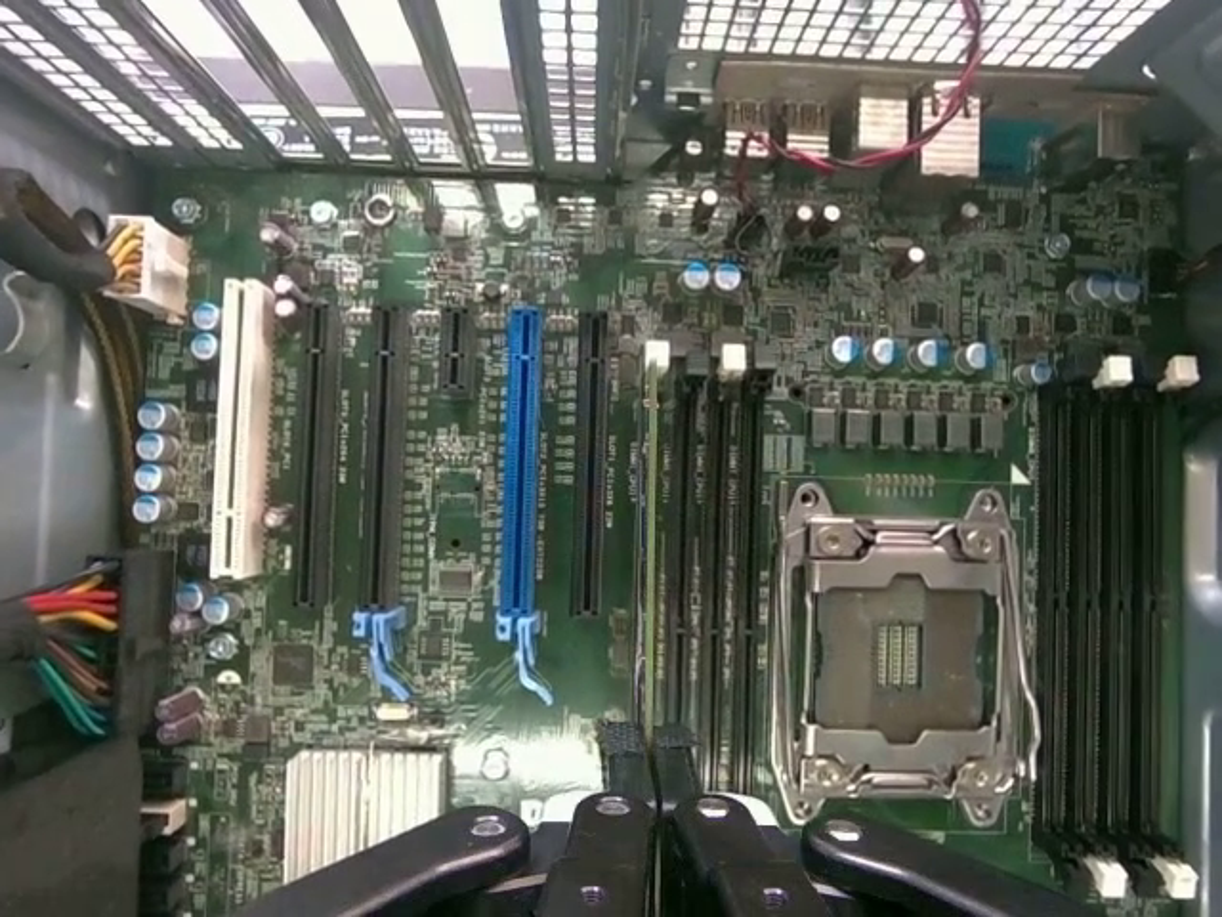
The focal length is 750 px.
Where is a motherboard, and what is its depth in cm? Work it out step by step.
Location: (659, 453)
Edges: (150, 543), (1060, 536)
Size in pixels = √((1060 − 150)² + (543 − 536)²) = 910 px
Real size ≈ 27.6 cm
Depth = focal length × real size / size in pixels = 750 × 27.6 / 910 = 22.7 cm
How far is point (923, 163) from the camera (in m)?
0.206
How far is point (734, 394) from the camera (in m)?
0.226
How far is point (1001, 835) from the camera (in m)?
0.228
